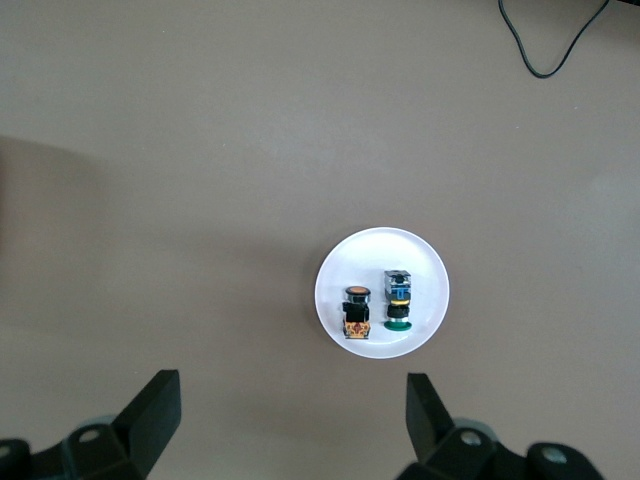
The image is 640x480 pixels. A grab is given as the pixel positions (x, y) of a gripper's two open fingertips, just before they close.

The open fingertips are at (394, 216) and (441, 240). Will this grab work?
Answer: No

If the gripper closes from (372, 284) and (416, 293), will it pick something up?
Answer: Yes

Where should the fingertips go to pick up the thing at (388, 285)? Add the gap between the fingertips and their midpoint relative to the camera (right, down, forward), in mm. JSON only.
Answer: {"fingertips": [[341, 285], [373, 289]], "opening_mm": 45, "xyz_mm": [48, 64, 538]}

